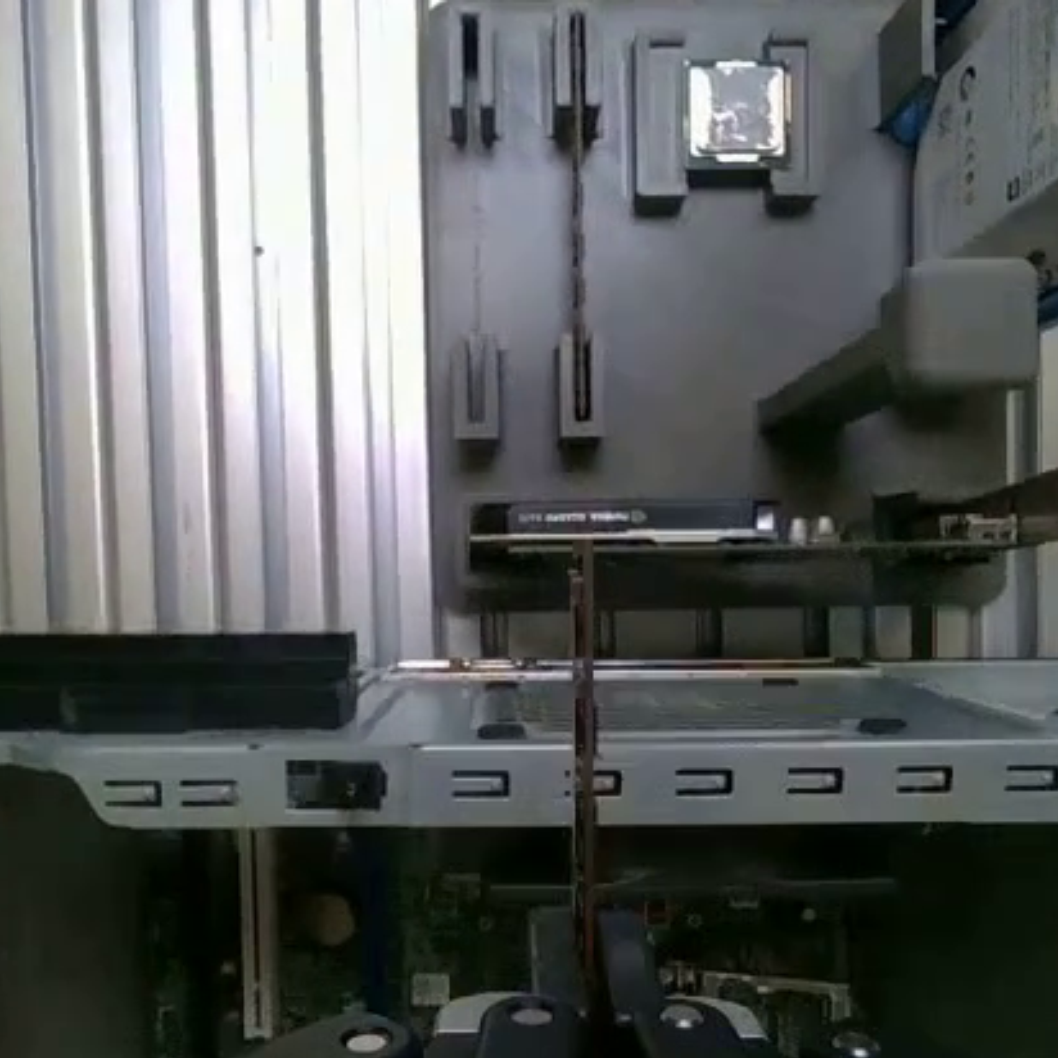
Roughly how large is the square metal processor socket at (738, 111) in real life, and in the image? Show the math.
Actual size ≈ 3.5 cm
Endpoints: (738, 60), (738, 165)
Size in the image = 165 - 60 = 105 px
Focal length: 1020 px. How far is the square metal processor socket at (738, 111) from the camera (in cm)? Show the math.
Depth = focal length * actual size / size in the image = 1020 * 3.5 / 105 = 34.0 cm
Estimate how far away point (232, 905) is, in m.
0.355
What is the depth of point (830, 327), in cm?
35.7
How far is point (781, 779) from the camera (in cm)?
20.1
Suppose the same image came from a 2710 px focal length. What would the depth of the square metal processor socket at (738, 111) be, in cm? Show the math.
Depth = focal length * actual size / size in the image = 2710 * 3.5 / 105 = 90.3 cm
